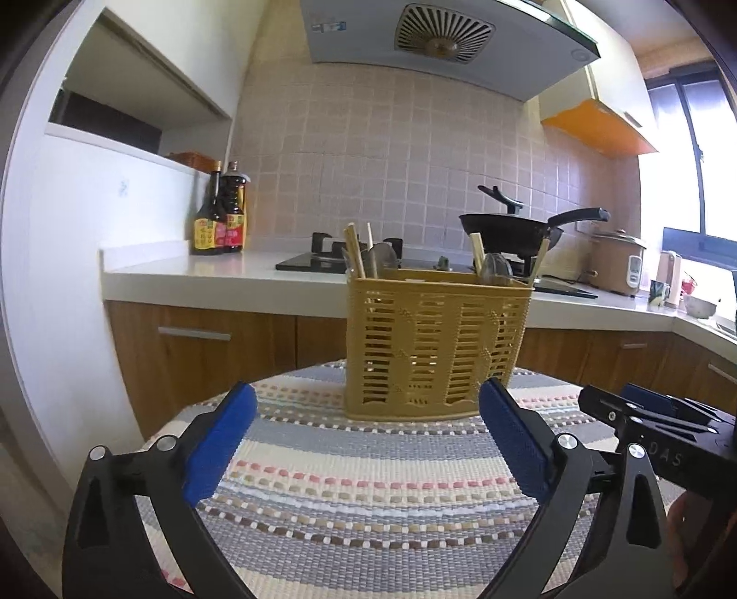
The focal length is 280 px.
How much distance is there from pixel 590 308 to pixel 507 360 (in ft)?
1.087

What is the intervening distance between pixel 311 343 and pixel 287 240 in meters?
0.643

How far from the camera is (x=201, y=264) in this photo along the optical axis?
1.652 ft

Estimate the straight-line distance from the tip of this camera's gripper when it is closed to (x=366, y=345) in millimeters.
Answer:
130

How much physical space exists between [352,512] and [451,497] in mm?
78

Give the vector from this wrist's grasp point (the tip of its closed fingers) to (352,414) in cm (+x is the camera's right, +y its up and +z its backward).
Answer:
(-1.7, -7.9, -14.9)

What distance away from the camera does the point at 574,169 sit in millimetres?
943

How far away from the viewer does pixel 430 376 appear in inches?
10.51

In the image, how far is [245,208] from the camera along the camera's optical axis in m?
0.862

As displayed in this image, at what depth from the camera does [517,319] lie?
0.261 m

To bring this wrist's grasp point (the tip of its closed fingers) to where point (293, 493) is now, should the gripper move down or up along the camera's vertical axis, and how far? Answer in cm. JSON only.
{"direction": "down", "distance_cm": 11.1}

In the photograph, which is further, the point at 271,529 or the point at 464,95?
the point at 464,95

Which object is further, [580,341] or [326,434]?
[580,341]

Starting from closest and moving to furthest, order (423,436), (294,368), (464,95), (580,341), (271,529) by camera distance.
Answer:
(271,529)
(423,436)
(294,368)
(580,341)
(464,95)

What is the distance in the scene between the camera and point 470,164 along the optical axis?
928 mm

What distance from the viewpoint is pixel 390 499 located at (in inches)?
7.11

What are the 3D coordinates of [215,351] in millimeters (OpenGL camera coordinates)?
(-252, -76, -413)

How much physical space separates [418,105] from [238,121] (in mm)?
685

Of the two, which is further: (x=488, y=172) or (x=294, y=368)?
(x=488, y=172)

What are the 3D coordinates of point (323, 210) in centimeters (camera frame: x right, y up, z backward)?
(-15.9, 33.0, -94.0)

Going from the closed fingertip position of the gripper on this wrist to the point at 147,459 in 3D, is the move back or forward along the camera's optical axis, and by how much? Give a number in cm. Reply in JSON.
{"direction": "back", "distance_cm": 7.9}

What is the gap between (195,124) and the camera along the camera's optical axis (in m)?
0.772

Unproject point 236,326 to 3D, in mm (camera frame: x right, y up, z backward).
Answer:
(-204, -33, -402)

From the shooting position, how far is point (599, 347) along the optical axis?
0.478m

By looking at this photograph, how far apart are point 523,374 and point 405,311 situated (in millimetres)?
257

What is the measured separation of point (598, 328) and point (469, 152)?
2.599 feet

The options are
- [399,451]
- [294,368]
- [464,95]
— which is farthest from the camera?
[464,95]
